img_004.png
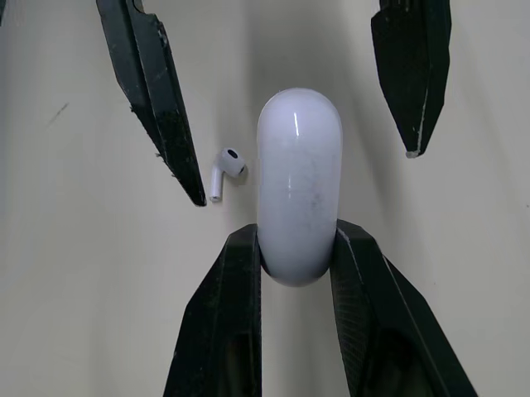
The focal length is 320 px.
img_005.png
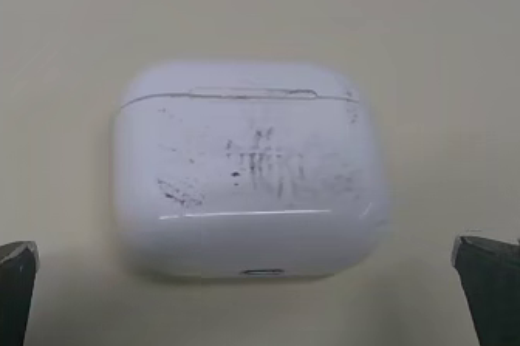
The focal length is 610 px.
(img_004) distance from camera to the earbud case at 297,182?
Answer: 76 millimetres
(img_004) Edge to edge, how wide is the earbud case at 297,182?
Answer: 20 millimetres
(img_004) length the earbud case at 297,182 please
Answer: 50 millimetres
